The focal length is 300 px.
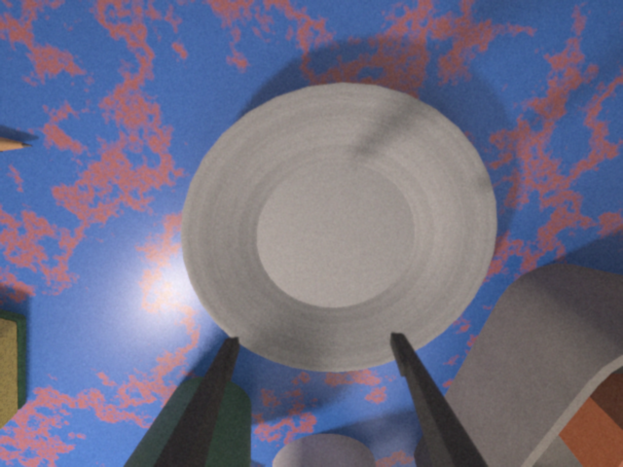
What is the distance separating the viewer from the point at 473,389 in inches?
8.00

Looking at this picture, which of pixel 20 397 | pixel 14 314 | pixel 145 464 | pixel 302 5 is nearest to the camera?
pixel 302 5

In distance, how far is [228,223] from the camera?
0.529 feet

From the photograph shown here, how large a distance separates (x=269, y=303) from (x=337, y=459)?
0.478 feet

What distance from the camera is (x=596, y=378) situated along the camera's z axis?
0.135m

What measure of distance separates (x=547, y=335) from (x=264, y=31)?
0.696 feet

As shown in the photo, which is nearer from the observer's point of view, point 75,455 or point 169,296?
point 169,296

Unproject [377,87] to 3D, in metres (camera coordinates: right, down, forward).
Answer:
(0.028, -0.063, 0.127)

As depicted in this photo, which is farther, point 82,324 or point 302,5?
point 82,324

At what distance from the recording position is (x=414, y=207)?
0.548 feet

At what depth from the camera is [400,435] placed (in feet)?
0.816

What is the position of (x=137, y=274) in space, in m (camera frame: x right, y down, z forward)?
(-0.109, 0.026, 0.186)

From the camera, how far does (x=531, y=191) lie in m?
0.170

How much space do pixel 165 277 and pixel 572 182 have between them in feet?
0.813

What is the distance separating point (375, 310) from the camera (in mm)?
190

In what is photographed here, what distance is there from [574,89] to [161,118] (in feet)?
0.691

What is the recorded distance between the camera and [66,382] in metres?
0.220
